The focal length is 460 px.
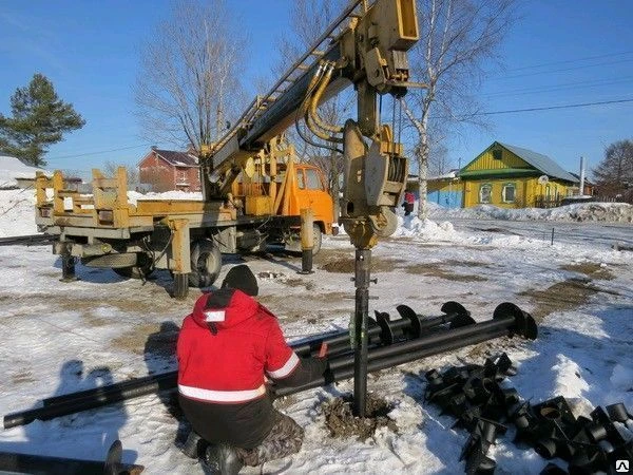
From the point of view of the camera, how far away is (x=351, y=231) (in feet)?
11.6

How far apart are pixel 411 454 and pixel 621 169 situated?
233ft

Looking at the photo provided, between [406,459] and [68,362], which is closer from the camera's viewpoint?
[406,459]

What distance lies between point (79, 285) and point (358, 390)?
705 cm

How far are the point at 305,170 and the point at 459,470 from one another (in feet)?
29.5

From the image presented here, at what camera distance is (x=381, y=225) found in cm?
336

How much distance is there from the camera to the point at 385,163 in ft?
9.97

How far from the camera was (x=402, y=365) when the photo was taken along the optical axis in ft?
15.4

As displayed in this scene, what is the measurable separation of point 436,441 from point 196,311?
1974 mm

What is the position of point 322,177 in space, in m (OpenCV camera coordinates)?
(0.15, -1.55, 11.92)

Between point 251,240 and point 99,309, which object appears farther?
point 251,240

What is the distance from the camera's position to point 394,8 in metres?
3.17

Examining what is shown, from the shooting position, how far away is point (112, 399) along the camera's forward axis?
12.5ft

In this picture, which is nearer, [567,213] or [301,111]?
[301,111]

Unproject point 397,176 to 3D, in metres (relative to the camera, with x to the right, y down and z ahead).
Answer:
(0.56, -0.42, 3.17)

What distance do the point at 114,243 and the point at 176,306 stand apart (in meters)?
1.59

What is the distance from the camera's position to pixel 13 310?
6.98 meters

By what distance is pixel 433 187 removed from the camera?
157ft

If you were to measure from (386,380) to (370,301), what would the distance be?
3.11m

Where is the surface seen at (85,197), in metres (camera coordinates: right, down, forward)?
(-3.98, -0.68, 7.91)

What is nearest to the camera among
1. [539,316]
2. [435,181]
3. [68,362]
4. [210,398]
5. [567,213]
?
[210,398]

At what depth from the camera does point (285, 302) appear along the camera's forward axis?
7.57 metres

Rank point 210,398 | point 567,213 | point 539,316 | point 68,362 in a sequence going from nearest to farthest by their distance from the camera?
1. point 210,398
2. point 68,362
3. point 539,316
4. point 567,213
